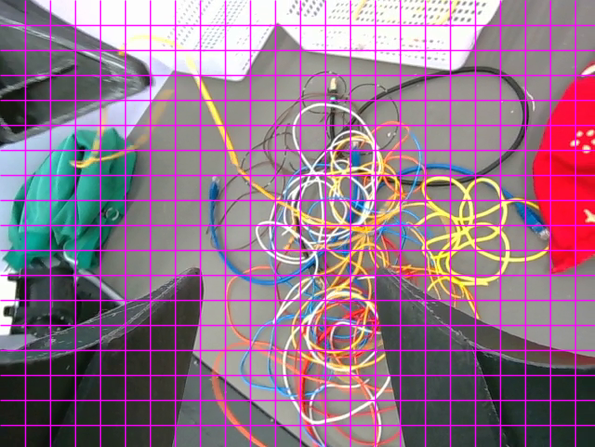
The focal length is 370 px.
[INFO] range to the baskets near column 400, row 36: 0.47 m
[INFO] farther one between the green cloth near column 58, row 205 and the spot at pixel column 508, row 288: the green cloth near column 58, row 205
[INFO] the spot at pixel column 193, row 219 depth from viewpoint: 0.59 m
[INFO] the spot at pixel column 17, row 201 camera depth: 0.66 m
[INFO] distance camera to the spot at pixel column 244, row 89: 0.66 m
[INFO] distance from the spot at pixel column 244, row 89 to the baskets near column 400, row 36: 0.30 m
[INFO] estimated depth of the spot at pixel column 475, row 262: 0.41 m
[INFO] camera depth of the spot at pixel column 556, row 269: 0.36 m
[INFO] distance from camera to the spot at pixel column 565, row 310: 0.36 m
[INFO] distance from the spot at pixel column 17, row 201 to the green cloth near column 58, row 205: 0.13 m
